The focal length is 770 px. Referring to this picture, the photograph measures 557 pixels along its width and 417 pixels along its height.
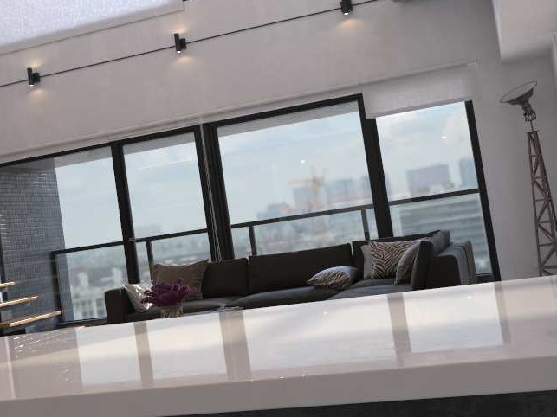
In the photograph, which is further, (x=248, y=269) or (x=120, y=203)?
(x=120, y=203)

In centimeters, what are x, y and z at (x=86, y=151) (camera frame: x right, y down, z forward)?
(-203, -60, 804)

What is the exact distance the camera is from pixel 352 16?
7161 mm

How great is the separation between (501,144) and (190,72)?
121 inches

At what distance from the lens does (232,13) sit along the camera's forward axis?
24.6 ft

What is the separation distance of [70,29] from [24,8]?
627 millimetres

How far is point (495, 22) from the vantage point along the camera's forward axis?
6.54m

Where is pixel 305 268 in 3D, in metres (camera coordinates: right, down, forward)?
(0.23, 0.53, 6.76)

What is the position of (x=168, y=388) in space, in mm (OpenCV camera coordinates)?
(-132, 216, 921)

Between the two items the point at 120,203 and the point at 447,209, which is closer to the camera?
the point at 447,209

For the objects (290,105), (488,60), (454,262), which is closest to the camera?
(454,262)

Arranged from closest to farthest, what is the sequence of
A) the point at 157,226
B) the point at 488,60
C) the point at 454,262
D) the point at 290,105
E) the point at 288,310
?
the point at 288,310 < the point at 454,262 < the point at 488,60 < the point at 290,105 < the point at 157,226

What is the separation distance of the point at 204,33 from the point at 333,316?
21.4 feet

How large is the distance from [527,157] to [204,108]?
308 centimetres

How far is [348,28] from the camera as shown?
7.17 metres

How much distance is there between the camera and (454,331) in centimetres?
104

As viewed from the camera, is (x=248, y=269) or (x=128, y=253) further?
(x=128, y=253)

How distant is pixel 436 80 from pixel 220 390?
6.37m

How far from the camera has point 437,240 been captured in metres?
5.14

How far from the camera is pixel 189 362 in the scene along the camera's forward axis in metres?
1.09

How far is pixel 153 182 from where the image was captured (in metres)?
7.84

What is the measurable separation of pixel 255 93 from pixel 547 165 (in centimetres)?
276

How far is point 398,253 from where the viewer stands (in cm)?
620
